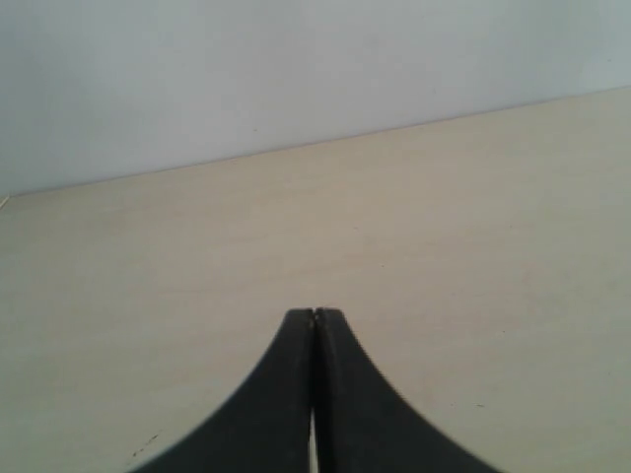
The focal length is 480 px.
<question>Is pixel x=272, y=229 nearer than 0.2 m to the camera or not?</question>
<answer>no</answer>
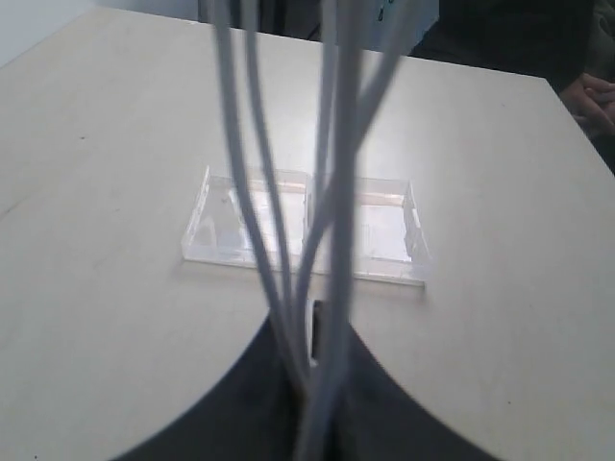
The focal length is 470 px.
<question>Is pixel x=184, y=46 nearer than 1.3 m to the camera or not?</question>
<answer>yes</answer>
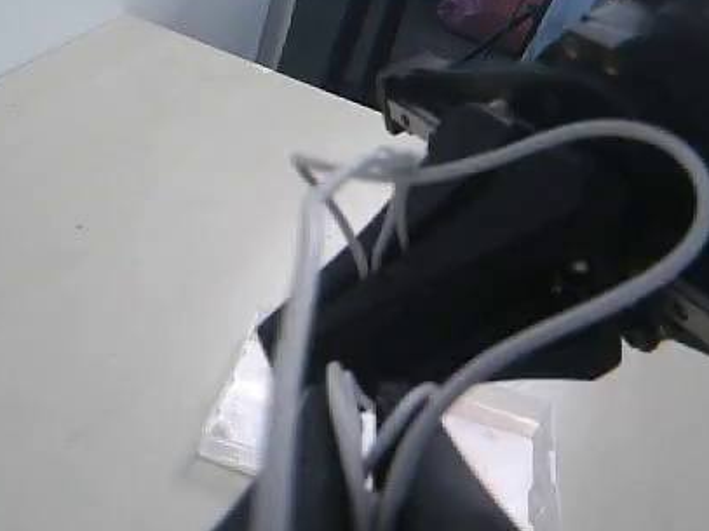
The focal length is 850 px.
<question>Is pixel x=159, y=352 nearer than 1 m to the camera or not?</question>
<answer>yes</answer>
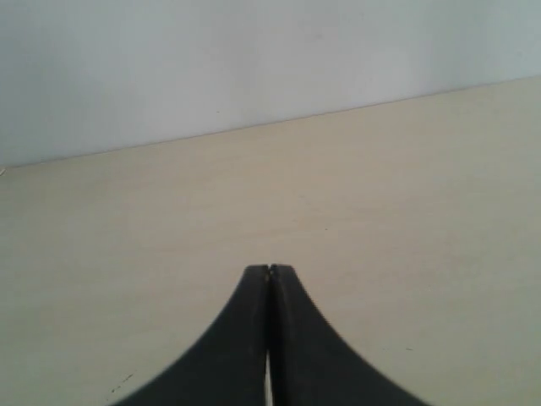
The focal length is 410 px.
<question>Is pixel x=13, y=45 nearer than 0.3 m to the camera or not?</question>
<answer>no</answer>
